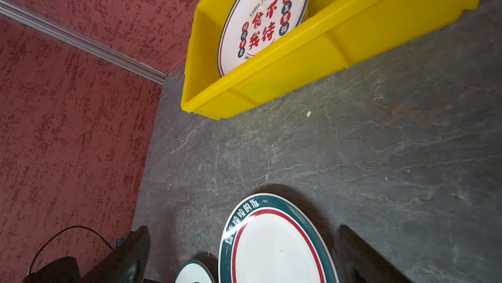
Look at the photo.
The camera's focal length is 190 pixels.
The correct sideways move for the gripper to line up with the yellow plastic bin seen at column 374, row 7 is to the right.
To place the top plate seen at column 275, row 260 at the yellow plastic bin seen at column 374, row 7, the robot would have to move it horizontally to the right in the image.
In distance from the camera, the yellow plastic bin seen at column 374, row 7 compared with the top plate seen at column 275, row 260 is closer.
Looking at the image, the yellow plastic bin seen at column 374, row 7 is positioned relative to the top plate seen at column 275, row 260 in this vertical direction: up.
